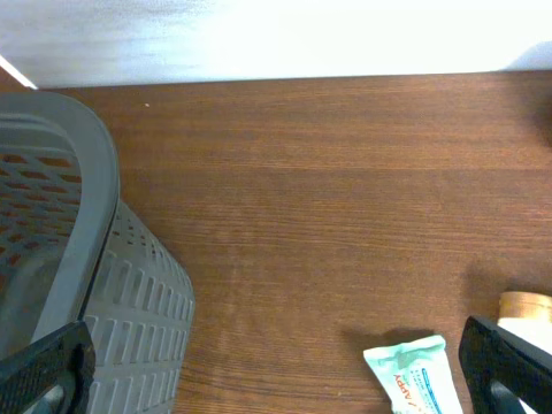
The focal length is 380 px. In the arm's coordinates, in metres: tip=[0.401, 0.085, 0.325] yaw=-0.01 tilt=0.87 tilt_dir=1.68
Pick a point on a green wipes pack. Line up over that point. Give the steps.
Green wipes pack: at (409, 366)
Spot straight below the gripper: (323, 362)
Error right in the image ≈ 0.085 m
Error up in the image ≈ -0.003 m
Image right, in the arm's axes = (cos(yaw), sin(yaw)) = (cos(-0.01), sin(-0.01)) = (1.000, -0.010)
Image up, in the arm's axes = (-sin(yaw), cos(yaw)) = (0.010, 1.000)
Move = error right * image right + error up * image up = 0.085 * (1.000, -0.010) + (-0.003) * (0.010, 1.000) = (0.085, -0.004) m
Goal = tip + move = (0.401, 0.085) + (0.085, -0.004) = (0.486, 0.081) m
Length of the move = sqrt(0.085^2 + (-0.004)^2) = 0.085 m
Lined up to begin with (within 0.02 m)? 0.085 >= 0.02, so no
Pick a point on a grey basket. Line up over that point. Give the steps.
Grey basket: at (23, 225)
Spot straight below the gripper: (323, 362)
Error right in the image ≈ -0.332 m
Error up in the image ≈ 0.142 m
Image right, in the arm's axes = (cos(yaw), sin(yaw)) = (cos(-0.01), sin(-0.01)) = (1.000, -0.010)
Image up, in the arm's axes = (-sin(yaw), cos(yaw)) = (0.010, 1.000)
Move = error right * image right + error up * image up = -0.332 * (1.000, -0.010) + 0.142 * (0.010, 1.000) = (-0.331, 0.145) m
Goal = tip + move = (0.401, 0.085) + (-0.331, 0.145) = (0.070, 0.230) m
Length of the move = sqrt((-0.331)^2 + 0.145^2) = 0.361 m
Lined up to begin with (within 0.02 m)? 0.361 >= 0.02, so no
